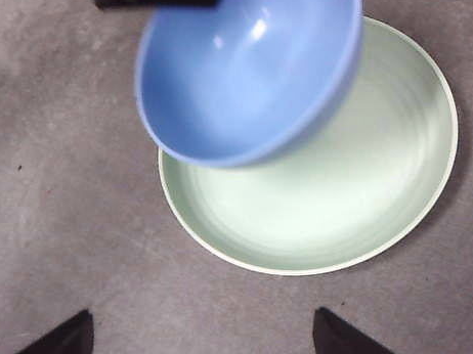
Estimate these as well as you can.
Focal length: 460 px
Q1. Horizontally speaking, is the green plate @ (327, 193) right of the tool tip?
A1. yes

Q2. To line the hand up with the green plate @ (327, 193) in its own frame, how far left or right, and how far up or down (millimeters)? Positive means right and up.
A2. (87, -31)

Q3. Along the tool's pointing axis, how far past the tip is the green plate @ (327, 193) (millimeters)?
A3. 200

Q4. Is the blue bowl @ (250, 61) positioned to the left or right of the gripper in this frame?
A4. right

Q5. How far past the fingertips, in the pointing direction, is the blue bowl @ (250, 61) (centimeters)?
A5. 19.3

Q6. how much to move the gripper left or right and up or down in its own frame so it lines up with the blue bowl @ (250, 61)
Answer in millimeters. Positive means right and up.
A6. (29, 56)

